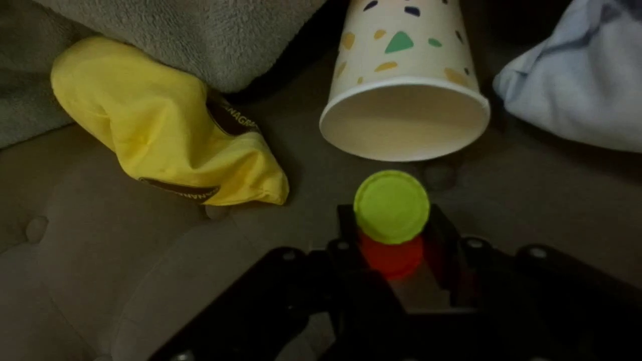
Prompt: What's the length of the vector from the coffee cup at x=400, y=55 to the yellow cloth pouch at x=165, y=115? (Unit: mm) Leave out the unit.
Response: 137

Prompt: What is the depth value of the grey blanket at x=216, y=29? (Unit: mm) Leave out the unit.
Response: 208

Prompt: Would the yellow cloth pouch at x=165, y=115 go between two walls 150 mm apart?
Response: yep

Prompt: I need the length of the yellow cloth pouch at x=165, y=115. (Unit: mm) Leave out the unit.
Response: 167

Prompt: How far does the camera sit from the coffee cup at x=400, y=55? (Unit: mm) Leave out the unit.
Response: 178

